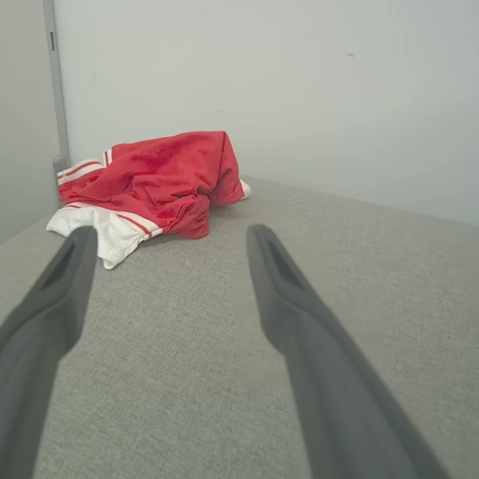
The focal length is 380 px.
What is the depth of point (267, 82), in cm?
67.5
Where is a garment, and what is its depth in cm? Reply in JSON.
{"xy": [141, 193], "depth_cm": 40.7}
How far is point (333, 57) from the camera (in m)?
0.611
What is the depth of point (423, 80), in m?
0.568
